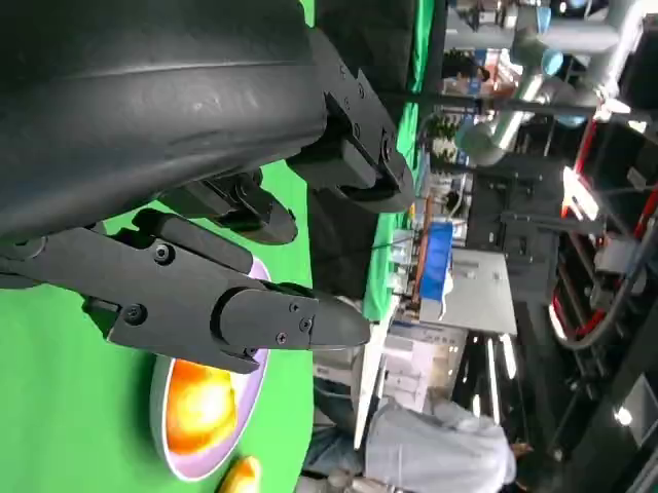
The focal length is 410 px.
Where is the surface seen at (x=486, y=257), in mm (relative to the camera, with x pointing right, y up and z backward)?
(714, -43, -1898)

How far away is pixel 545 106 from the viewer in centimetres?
83.3

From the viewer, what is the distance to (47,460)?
0.709ft

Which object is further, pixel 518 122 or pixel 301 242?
pixel 518 122

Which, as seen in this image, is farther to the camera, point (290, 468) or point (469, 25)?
point (469, 25)

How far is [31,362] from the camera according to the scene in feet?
0.652

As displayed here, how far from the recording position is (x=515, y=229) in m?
2.457

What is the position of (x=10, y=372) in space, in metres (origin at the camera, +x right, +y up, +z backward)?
(-0.153, -0.059, -0.189)

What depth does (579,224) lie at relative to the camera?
233.2 centimetres

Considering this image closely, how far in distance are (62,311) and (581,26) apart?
1.732 metres

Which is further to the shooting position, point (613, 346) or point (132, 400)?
point (613, 346)

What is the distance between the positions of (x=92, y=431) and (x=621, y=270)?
14.553 feet

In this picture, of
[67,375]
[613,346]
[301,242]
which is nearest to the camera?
[67,375]

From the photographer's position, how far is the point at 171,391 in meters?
0.284

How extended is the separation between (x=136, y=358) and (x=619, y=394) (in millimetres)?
3856

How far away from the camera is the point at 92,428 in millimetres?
244

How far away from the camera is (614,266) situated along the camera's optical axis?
145.51 inches

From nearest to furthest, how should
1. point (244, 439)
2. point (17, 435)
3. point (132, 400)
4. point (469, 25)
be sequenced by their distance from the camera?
point (17, 435) → point (132, 400) → point (244, 439) → point (469, 25)

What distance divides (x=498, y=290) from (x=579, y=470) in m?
2.900

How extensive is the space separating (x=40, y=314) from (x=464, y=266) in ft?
5.681

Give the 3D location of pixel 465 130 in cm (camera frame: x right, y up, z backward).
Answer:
(55.4, 49.9, -171.1)

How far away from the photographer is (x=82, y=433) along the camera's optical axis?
0.238 metres

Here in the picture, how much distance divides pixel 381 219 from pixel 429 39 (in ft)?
1.558
